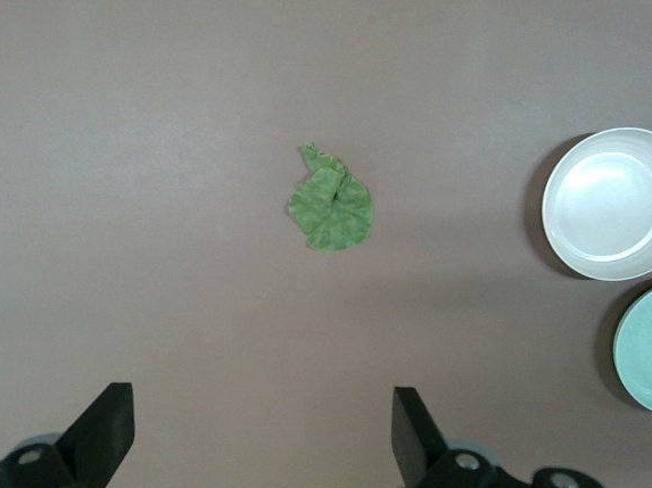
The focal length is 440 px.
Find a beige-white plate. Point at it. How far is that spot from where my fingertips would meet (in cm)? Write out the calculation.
Where the fingertips would meet: pixel (263, 408), depth ≈ 16.4 cm
Beige-white plate: pixel (603, 201), depth ≈ 57.9 cm
Ahead = object depth - fingertip depth = 57.9 - 16.4 = 41.5 cm
Right of the fingertips ≈ 42.4 cm
Down from the fingertips ≈ -11.5 cm
Straight-line distance = √(ahead² + right² + down²) = √(41.5² + 42.4² + (-11.5)²) = 60.4 cm
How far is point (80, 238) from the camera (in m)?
0.605
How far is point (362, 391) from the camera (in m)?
0.624
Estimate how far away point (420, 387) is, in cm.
62.2
